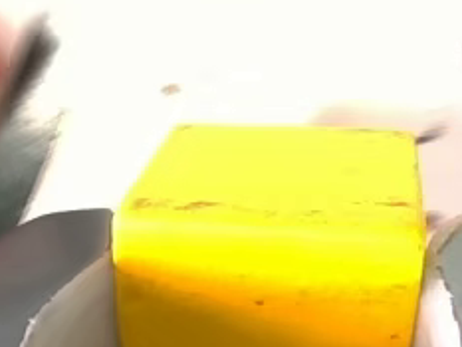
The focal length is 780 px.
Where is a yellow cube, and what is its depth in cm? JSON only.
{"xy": [266, 250], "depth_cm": 9.2}
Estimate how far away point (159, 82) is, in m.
0.192
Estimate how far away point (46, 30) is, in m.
0.196
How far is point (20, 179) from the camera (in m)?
0.217
